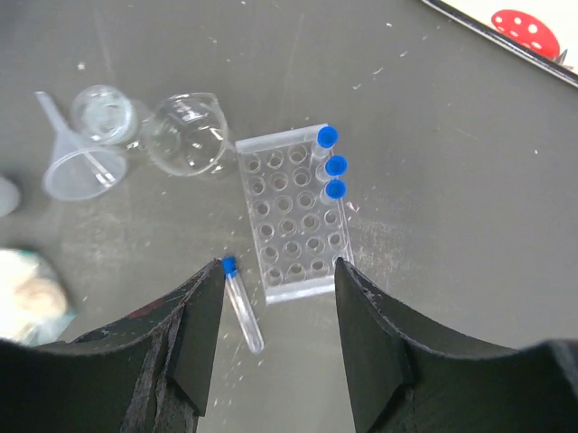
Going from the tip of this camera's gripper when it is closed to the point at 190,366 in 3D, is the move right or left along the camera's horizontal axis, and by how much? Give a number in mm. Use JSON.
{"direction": "left", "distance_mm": 22}

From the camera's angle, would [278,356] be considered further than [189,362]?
Yes

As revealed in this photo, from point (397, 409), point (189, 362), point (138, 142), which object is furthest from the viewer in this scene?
point (138, 142)

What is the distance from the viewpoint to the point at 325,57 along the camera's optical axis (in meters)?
0.312

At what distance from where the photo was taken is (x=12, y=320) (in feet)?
0.979

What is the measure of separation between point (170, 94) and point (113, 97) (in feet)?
0.305

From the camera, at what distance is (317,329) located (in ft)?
1.050

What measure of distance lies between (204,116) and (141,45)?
0.086 m

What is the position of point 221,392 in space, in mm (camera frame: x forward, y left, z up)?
(323, 62, -159)

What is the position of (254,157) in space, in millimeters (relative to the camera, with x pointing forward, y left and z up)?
(316, 31, 55)

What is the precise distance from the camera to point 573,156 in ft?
1.022

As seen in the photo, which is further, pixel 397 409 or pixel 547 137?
pixel 547 137

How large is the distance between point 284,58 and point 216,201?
14.1cm

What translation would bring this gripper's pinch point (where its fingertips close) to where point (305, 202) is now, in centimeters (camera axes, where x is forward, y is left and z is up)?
(16.7, -1.9, 3.5)

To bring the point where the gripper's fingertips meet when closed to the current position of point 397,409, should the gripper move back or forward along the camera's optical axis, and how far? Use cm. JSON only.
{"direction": "back", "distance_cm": 7.8}

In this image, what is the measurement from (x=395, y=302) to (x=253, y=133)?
0.245 m

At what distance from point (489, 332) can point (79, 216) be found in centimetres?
38.8

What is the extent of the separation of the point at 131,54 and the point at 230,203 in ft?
0.528

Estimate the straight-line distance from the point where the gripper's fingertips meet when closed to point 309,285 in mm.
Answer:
175

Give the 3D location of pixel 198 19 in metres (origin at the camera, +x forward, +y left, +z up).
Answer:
(0.313, 0.081, 0.179)

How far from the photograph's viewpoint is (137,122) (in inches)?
9.60

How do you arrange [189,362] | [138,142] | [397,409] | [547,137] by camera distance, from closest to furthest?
[397,409] < [189,362] < [138,142] < [547,137]

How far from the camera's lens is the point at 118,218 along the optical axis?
319mm

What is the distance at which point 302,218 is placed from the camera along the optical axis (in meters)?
0.317

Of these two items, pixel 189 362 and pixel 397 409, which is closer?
pixel 397 409

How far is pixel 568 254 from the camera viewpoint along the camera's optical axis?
314 millimetres

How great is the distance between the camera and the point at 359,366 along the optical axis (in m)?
0.102
